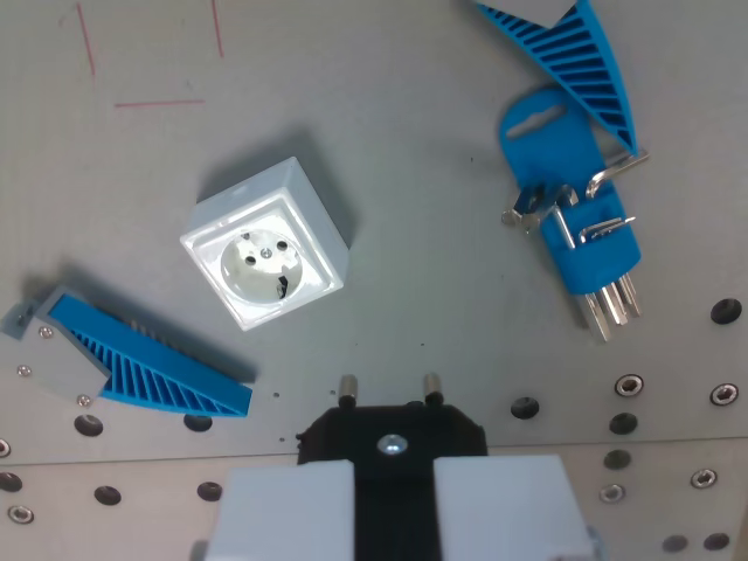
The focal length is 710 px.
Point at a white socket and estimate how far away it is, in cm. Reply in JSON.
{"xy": [263, 240], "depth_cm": 36.3}
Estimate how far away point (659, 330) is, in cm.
43.2
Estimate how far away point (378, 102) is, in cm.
36.5
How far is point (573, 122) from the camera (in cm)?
36.5
